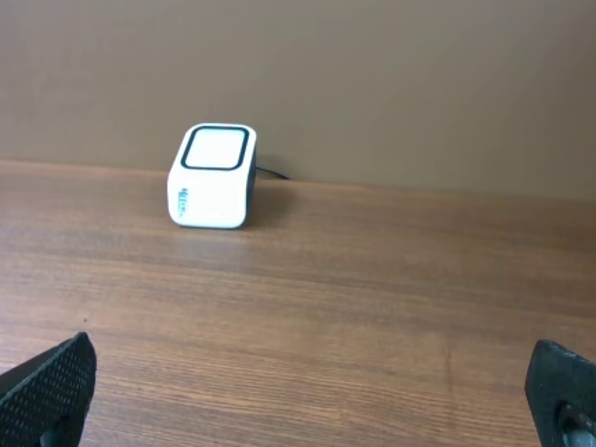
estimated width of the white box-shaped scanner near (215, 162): 9.4 cm.
